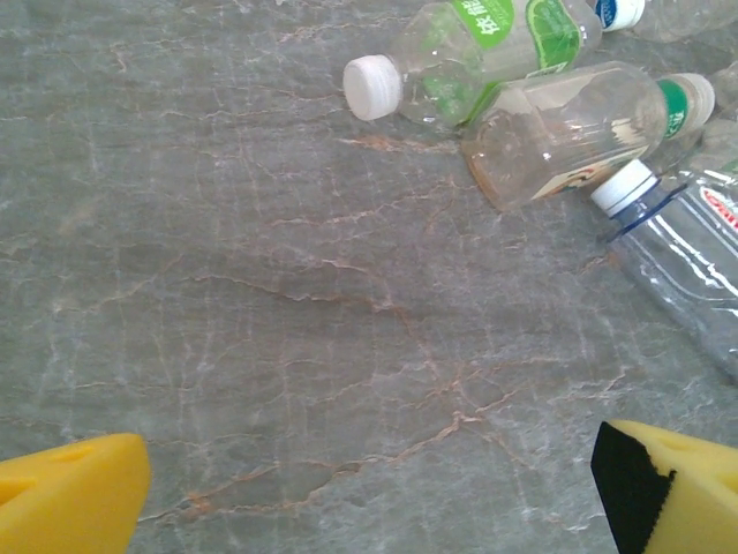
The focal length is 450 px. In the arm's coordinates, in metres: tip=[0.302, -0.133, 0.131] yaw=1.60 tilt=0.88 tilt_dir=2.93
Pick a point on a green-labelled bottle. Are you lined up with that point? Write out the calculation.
Green-labelled bottle: at (484, 46)
Where the gripper would land if lowered straight down: (300, 457)
Offset right in the picture ≈ 0.082 m
Offset up in the picture ≈ 0.204 m
Picture right, in the arm's axes = (cos(yaw), sin(yaw)) = (cos(1.60), sin(1.60)) = (-0.029, 1.000)
Picture up, in the arm's axes = (-sin(yaw), cos(yaw)) = (-1.000, -0.029)
Move = offset right * picture right + offset up * picture up = 0.082 * (-0.029, 1.000) + 0.204 * (-1.000, -0.029) = (-0.206, 0.076) m
Target = tip + move = (0.302, -0.133) + (-0.206, 0.076) = (0.096, -0.057) m
Length of the move = sqrt((-0.206)^2 + 0.076^2) = 0.220 m
Lined up (within 0.02 m)? 0.220 >= 0.02, so no
